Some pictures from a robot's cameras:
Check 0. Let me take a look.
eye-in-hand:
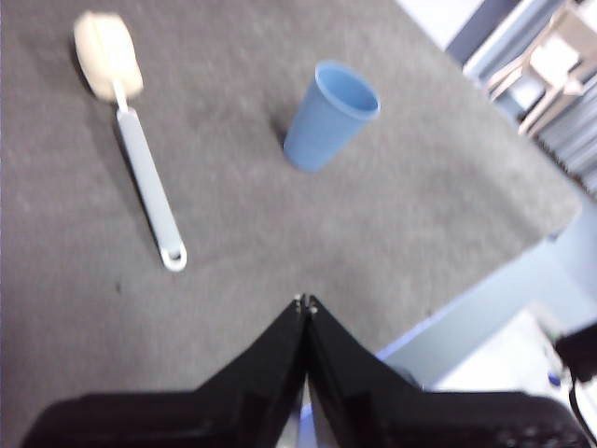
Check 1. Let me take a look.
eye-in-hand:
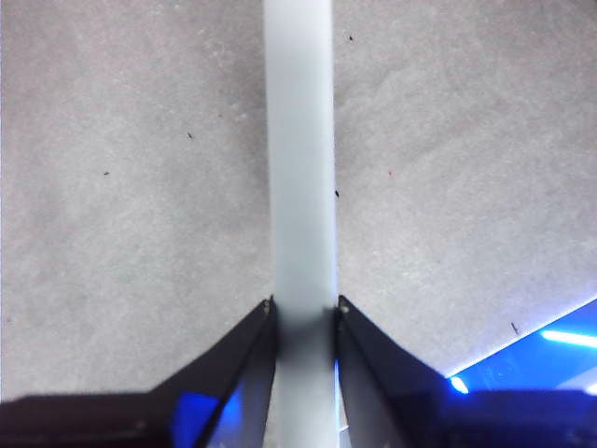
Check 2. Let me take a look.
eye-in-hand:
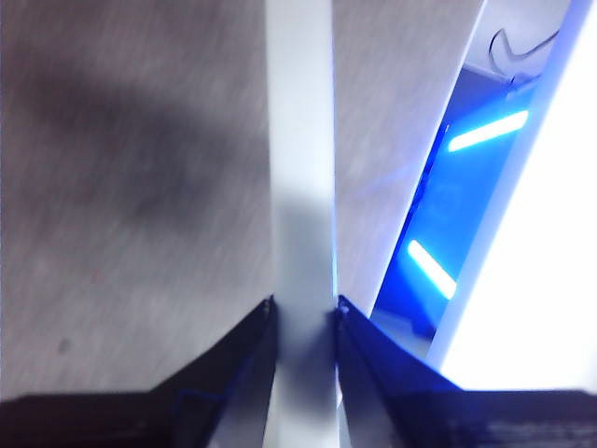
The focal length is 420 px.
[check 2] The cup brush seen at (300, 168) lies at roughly 0.108 m from the camera.
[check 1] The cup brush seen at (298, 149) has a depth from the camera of 0.115 m.
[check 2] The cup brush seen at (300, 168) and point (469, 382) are 0.195 m apart.
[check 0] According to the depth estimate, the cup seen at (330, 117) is 0.445 m from the camera.
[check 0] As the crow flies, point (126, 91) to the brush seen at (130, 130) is 0.061 m.
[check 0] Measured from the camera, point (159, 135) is 0.439 m away.
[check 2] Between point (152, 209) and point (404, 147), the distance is 0.137 m.
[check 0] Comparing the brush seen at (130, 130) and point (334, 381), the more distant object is the brush seen at (130, 130).
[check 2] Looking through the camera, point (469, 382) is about 0.243 m away.
